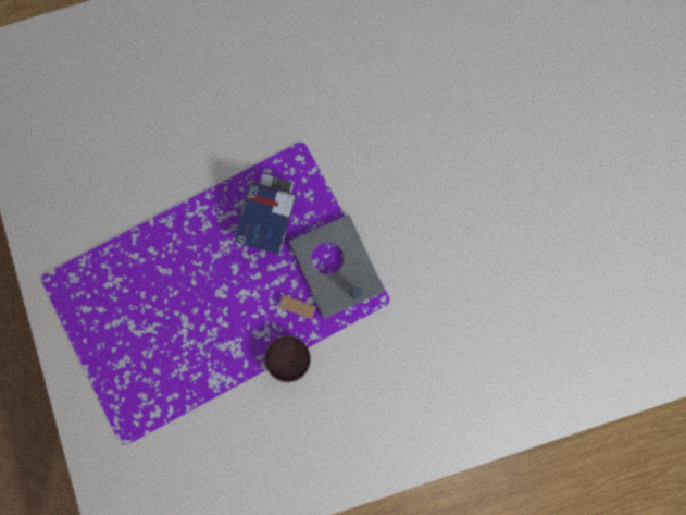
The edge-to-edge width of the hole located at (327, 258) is 5.0 centimeters.
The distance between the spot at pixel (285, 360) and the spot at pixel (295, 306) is 8.2 centimeters.
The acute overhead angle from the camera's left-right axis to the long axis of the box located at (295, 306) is 19 degrees.
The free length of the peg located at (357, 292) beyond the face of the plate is 4.2 centimeters.
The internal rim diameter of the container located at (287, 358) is 6.2 centimeters.
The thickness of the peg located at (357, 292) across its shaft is 1.5 centimeters.
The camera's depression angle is 82 degrees.
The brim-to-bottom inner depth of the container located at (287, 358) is 2.3 centimeters.
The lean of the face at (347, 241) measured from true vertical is 90 degrees.
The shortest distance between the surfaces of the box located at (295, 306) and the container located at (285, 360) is 3.4 centimeters.
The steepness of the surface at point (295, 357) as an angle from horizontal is 0 degrees.
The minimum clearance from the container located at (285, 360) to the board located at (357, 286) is 4.7 centimeters.
